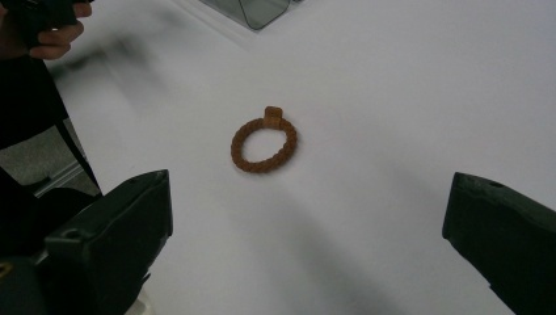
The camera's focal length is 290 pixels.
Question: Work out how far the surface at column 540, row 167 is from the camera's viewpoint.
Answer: The surface at column 540, row 167 sits about 6.6in away.

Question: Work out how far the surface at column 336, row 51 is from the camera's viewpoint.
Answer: The surface at column 336, row 51 sits about 10.4in away.

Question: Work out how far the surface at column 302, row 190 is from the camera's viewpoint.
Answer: The surface at column 302, row 190 sits about 7.8in away.

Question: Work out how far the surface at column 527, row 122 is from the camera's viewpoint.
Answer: The surface at column 527, row 122 sits about 7.2in away.

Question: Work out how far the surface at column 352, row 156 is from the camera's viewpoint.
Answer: The surface at column 352, row 156 sits about 8.0in away.

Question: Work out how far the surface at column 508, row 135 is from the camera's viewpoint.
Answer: The surface at column 508, row 135 sits about 7.1in away.

